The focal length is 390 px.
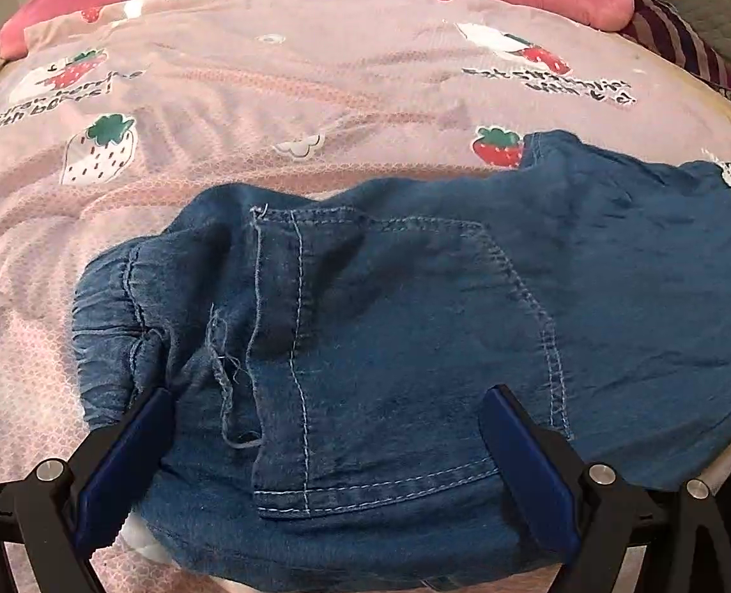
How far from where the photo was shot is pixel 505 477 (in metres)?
0.090

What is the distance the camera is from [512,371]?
0.131 meters

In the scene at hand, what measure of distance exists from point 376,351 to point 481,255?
64 mm

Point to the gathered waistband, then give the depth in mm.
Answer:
[121, 300], 102 mm

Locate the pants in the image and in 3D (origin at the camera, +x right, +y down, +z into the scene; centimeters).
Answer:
[453, 300], at (3.2, 0.2, 14.0)

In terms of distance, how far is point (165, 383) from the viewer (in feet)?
0.323

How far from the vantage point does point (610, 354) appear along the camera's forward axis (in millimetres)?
147

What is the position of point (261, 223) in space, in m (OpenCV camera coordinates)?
(-0.034, -0.024, 0.125)

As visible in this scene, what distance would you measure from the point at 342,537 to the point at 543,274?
0.429 feet

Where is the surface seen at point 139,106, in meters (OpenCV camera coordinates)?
(-0.178, -0.153, 0.251)

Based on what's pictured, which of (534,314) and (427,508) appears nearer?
(427,508)

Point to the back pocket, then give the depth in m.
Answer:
[390,364], 0.119 m

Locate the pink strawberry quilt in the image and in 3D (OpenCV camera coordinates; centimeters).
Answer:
(262,90), at (-8.0, -16.6, 27.8)

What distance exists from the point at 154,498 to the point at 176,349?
0.044m

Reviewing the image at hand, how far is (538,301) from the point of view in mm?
152

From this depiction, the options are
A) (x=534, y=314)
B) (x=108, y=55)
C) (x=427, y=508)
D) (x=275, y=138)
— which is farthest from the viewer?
(x=108, y=55)

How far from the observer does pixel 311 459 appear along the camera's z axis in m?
0.098

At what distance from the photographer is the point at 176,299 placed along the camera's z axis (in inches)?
4.17

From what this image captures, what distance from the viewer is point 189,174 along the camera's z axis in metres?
0.207

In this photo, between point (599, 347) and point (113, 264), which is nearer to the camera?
point (113, 264)

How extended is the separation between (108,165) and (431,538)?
0.270 meters
